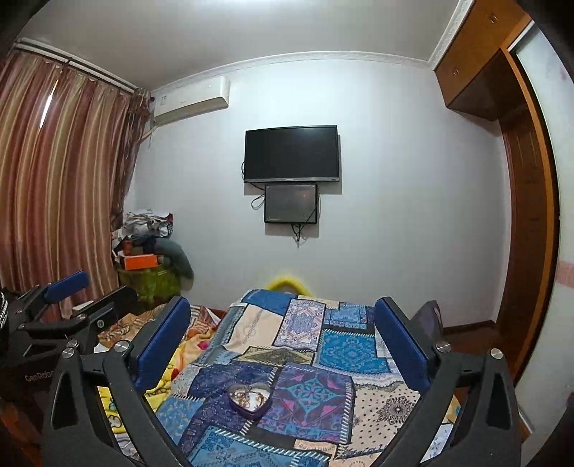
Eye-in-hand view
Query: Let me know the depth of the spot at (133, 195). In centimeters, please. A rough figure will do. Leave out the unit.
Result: 202
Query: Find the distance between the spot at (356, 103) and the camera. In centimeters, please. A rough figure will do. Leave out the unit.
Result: 149
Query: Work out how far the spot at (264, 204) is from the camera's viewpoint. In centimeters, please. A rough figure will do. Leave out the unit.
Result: 165
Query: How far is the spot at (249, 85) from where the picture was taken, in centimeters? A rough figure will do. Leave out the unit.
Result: 167
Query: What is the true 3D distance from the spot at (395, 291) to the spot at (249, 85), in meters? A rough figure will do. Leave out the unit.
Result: 2.17
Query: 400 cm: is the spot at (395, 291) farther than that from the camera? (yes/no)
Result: no
